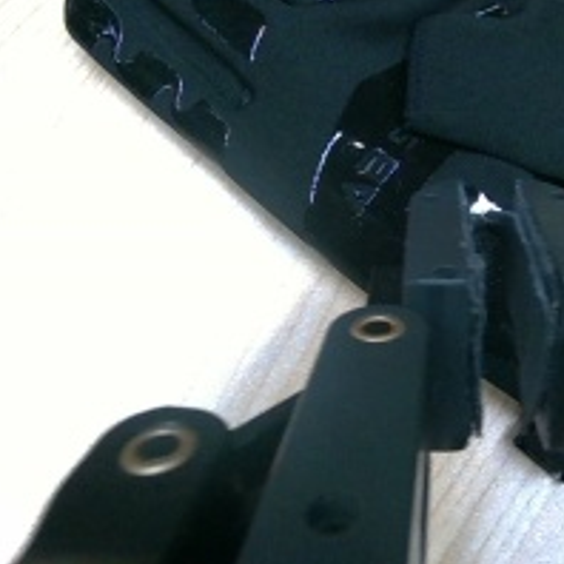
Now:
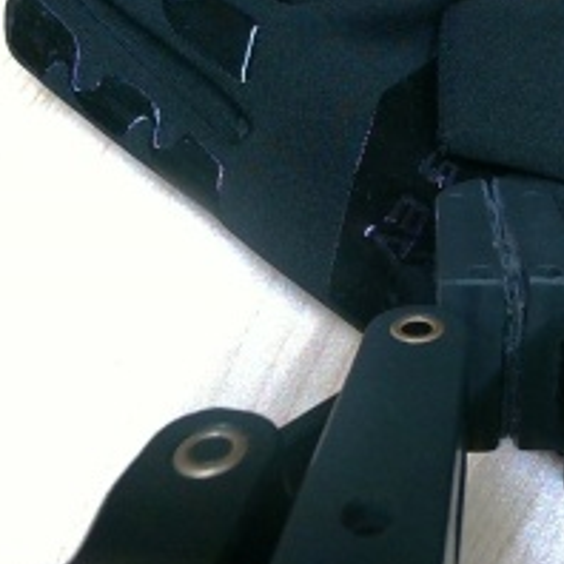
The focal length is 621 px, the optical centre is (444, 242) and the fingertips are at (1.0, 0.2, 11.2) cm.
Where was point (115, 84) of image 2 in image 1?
[148, 58]
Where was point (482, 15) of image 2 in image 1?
[448, 28]
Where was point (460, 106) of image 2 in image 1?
[424, 94]
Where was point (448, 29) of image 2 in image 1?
[420, 36]
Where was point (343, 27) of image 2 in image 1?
[335, 27]
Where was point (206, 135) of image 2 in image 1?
[217, 101]
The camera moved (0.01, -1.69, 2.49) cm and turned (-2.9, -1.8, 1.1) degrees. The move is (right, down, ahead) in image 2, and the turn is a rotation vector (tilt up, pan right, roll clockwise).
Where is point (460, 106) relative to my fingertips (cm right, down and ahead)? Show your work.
In image 1: (424, 94)
Lens distortion: small
Corrected for the turn = (424, 94) rotated by (2.9, 1.8, -1.1) degrees = (440, 61)
Parallax in y = 61 - 106 = -45 px
Pixels from centre = 61 - 242 = -181 px
Depth = (focal length * move down - pixels from centre * move ahead) / parallax = (621 * (-1.69) - (-181) * 2.49) / (-45) = (-1049.49 - (-450.69)) / (-45) = -598.8 / (-45) = 13.3 cm
Right of the camera = (x - centre x) * depth / focal length = (460 - 444) * 13.3 / 621 = 0.3 cm
Down from the camera = (y - centre y) * depth / focal length = (106 - 242) * 13.3 / 621 = -2.9 cm
From the fingertips = (right, down, depth) - fingertips = (0.3, -2.9, 13.3) - (1.0, 0.2, 11.2) = (-0.7, -3.1, 2.1) cm
Between the fingers? no
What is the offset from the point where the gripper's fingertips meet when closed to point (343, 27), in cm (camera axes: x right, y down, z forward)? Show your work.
In image 1: (335, 27)
Lens distortion: small
Corrected for the turn = (335, 27) rotated by (2.9, 1.8, -1.1) degrees = (349, -6)
Parallax in y = -6 - 27 = -33 px
Pixels from centre = -6 - 242 = -248 px
Depth = (focal length * move down - pixels from centre * move ahead) / parallax = (621 * (-1.69) - (-248) * 2.49) / (-33) = (-1049.49 - (-617.52)) / (-33) = -431.97 / (-33) = 13.1 cm
Right of the camera = (x - centre x) * depth / focal length = (343 - 444) * 13.1 / 621 = -2.1 cm
Down from the camera = (y - centre y) * depth / focal length = (27 - 242) * 13.1 / 621 = -4.5 cm
From the fingertips = (right, down, depth) - fingertips = (-2.1, -4.5, 13.1) - (1.0, 0.2, 11.2) = (-3.1, -4.7, 1.9) cm
Between the fingers? no
